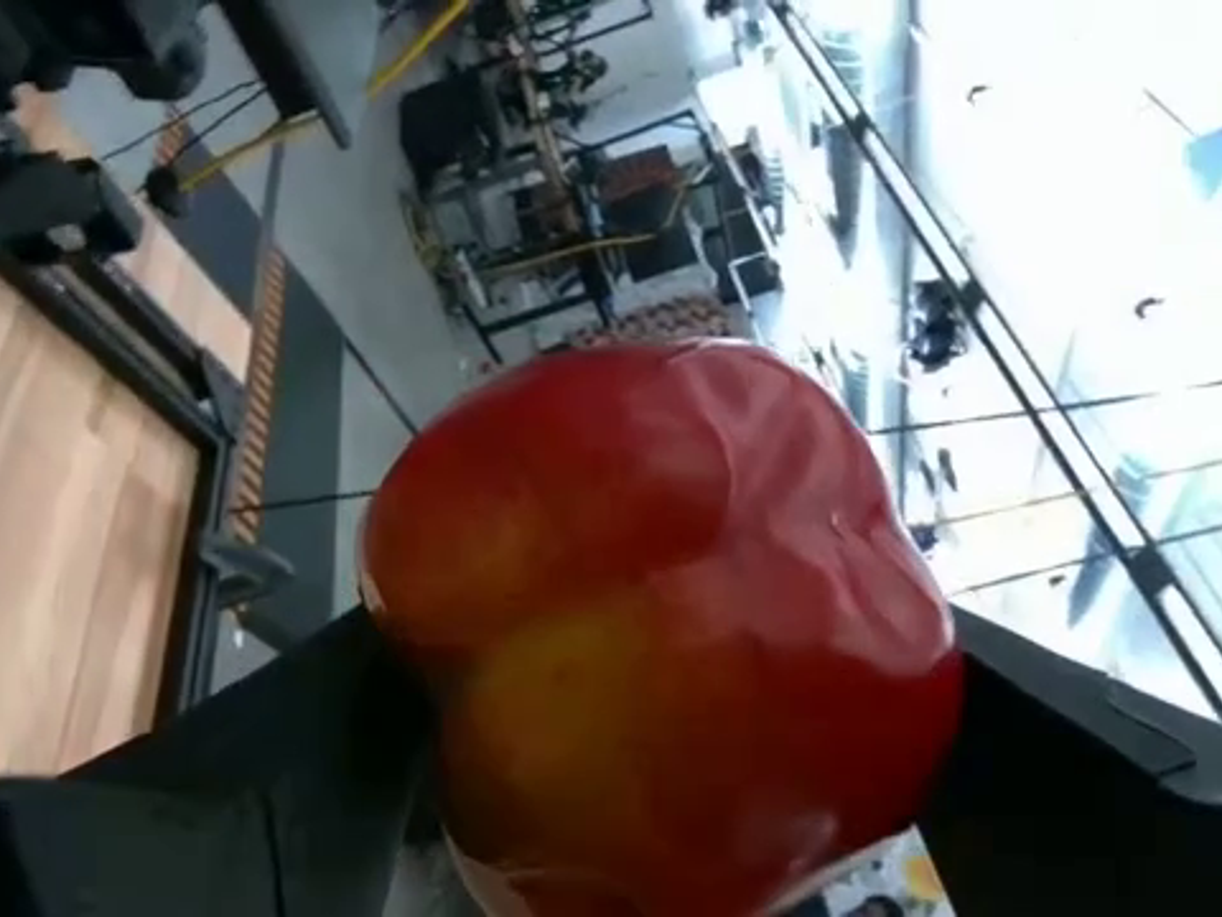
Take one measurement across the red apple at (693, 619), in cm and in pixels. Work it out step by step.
Actual span ≈ 4.9 cm
Edge pixels: (438, 713), (907, 542)
Apparent span = sqrt((907 - 438)^2 + (713 - 542)^2) = 499 px
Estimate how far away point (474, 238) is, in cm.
494.8
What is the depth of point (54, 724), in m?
0.46
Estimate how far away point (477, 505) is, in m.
0.08
